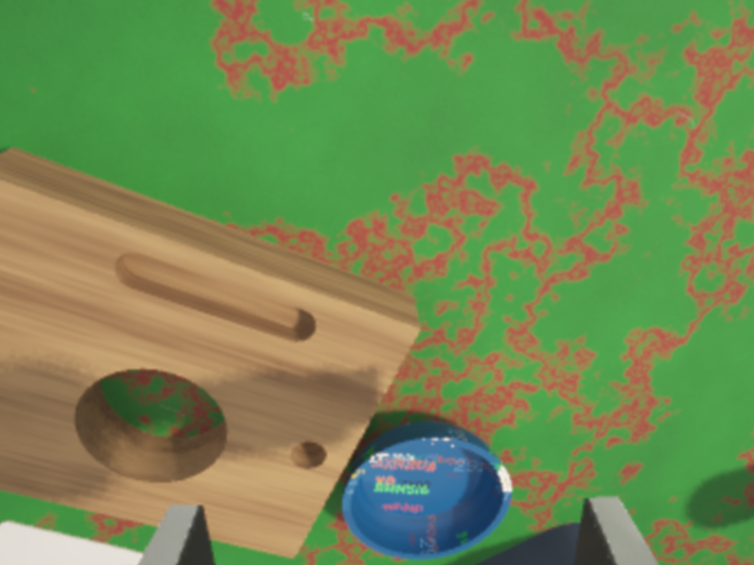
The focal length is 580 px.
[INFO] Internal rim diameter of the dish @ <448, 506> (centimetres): 5.2
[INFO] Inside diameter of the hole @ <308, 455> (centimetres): 1.1
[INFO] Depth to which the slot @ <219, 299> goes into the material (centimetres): 0.7
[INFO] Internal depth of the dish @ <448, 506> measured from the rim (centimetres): 1.3
